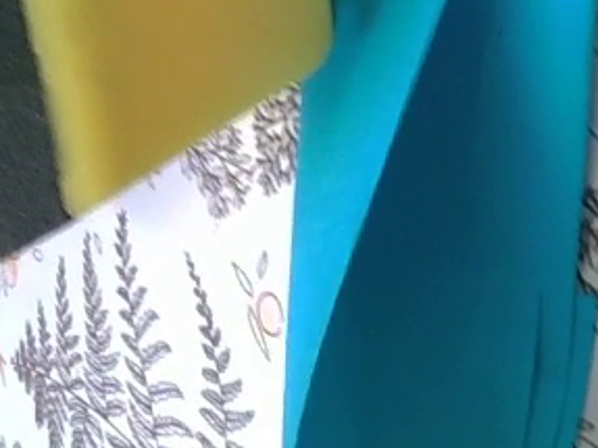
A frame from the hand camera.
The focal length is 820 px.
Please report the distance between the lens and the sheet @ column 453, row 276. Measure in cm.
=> roughly 10.2 cm
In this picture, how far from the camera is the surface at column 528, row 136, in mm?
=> roughly 94 mm
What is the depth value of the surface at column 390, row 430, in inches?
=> roughly 4.3 in
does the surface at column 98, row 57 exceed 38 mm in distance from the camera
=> yes
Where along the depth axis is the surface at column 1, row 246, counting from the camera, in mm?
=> roughly 79 mm
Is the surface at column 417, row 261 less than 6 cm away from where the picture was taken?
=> no
